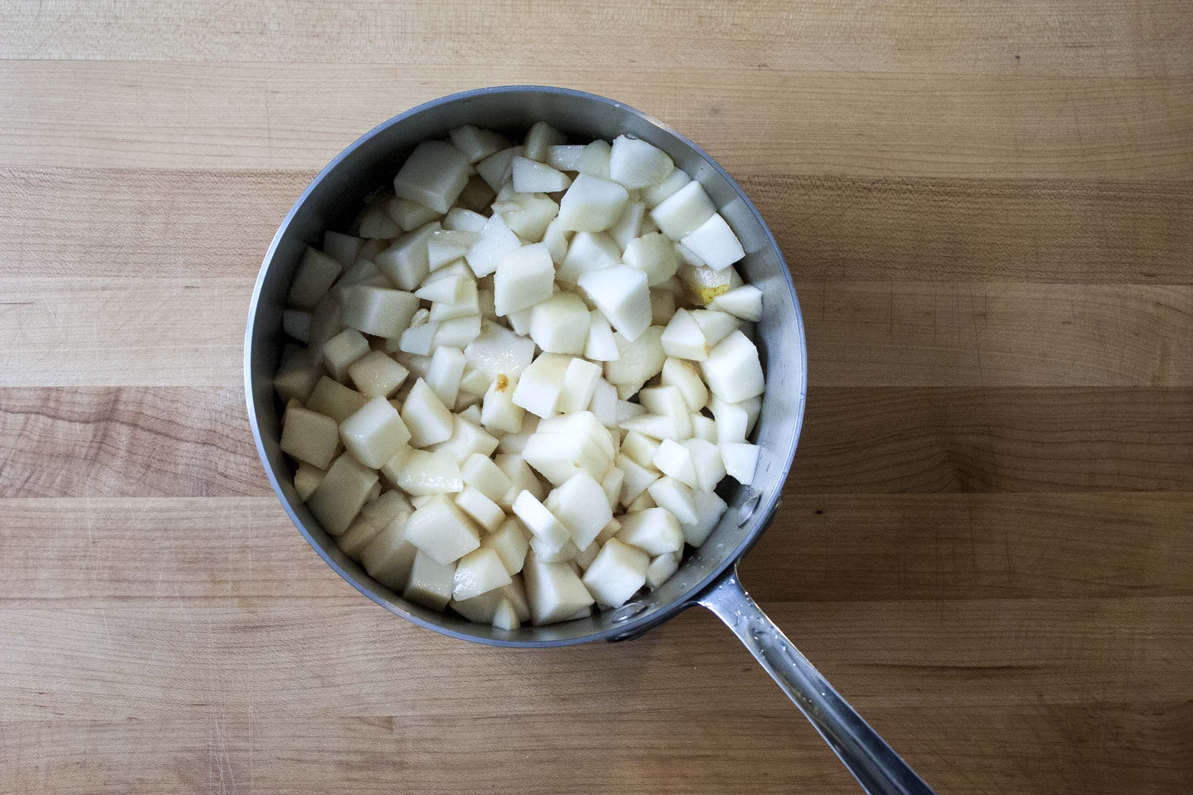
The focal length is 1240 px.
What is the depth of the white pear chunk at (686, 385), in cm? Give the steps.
Endpoints: (664, 361), (706, 404)
True span: about 2.4 cm
Apparent span = sqrt((706 - 664)^2 + (404 - 361)^2) = 60 px
Depth = focal length * true span / apparent span = 1240 * 2.4 / 60 = 49.6 cm
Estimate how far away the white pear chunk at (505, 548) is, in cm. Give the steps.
Endpoints: (485, 534), (520, 570)
True span: about 2.0 cm
Apparent span = sqrt((520 - 485)^2 + (570 - 534)^2) = 50 px
Depth = focal length * true span / apparent span = 1240 * 2.0 / 50 = 49.6 cm
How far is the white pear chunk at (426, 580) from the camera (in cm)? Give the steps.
Endpoints: (453, 562), (438, 611)
True span: about 2.0 cm
Apparent span = sqrt((453 - 438)^2 + (611 - 562)^2) = 51 px
Depth = focal length * true span / apparent span = 1240 * 2.0 / 51 = 48.6 cm
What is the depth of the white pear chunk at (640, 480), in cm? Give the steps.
Endpoints: (659, 472), (624, 507)
True span: about 2.0 cm
Apparent span = sqrt((659 - 624)^2 + (507 - 472)^2) = 49 px
Depth = focal length * true span / apparent span = 1240 * 2.0 / 49 = 50.6 cm
